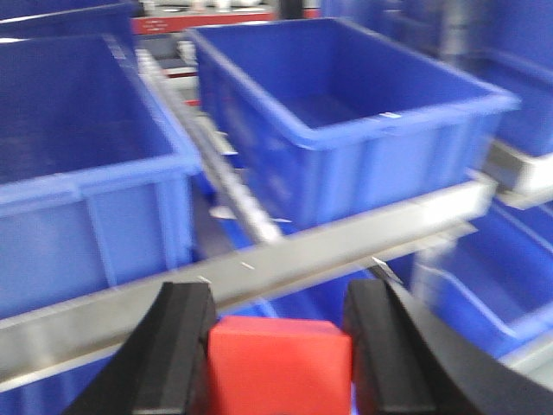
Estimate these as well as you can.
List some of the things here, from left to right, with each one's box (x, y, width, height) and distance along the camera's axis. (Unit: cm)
blue plastic bin: [0, 36, 200, 282]; 41.9 cm
metal shelf rack: [0, 51, 495, 341]; 47.5 cm
blue plastic bin: [188, 19, 328, 210]; 92.3 cm
blue plastic bin: [411, 202, 142, 155]; 124.2 cm
blue plastic bin: [479, 0, 74, 156]; 72.4 cm
metal shelf rack: [484, 140, 69, 69]; 73.3 cm

